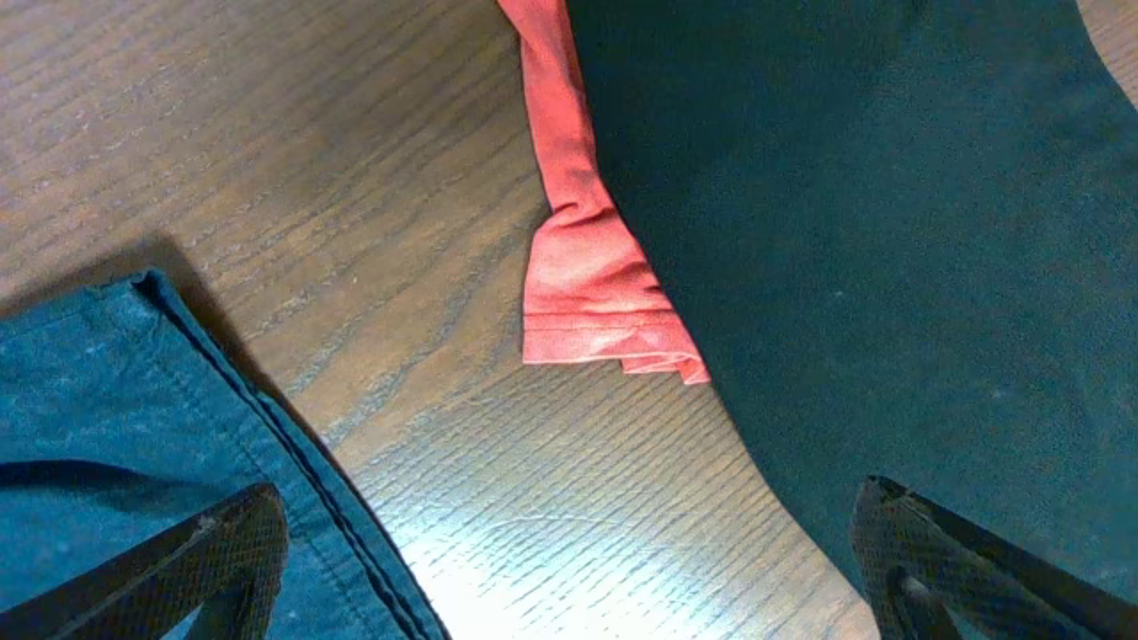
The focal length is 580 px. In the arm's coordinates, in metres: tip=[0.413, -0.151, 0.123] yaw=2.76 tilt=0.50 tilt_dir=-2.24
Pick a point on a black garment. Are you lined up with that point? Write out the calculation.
Black garment: at (866, 152)
Where the gripper would land: (513, 423)
Gap right in the image: about 0.145 m
Gap up in the image: about 0.111 m
Image right, in the arm's axes = (cos(yaw), sin(yaw)) = (cos(2.76), sin(2.76)) = (-0.928, 0.372)
Image up, in the arm's axes = (-sin(yaw), cos(yaw)) = (-0.372, -0.928)
Move = gap right * image right + gap up * image up = 0.145 * (-0.928, 0.372) + 0.111 * (-0.372, -0.928) = (-0.176, -0.049) m
Goal = tip + move = (0.413, -0.151) + (-0.176, -0.049) = (0.237, -0.200) m
Length of the move = sqrt((-0.176)^2 + (-0.049)^2) = 0.183 m
Lined up (within 0.02 m)? 0.183 >= 0.02, so no
